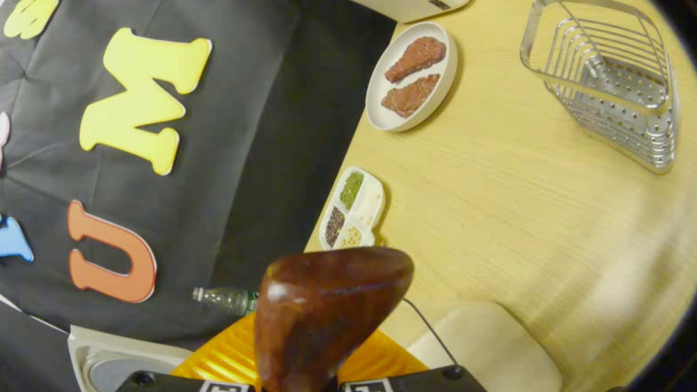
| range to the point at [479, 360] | 18.1 centimetres. |
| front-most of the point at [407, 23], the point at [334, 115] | The point at [407, 23]. |
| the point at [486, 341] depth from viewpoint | 18.6 centimetres. |
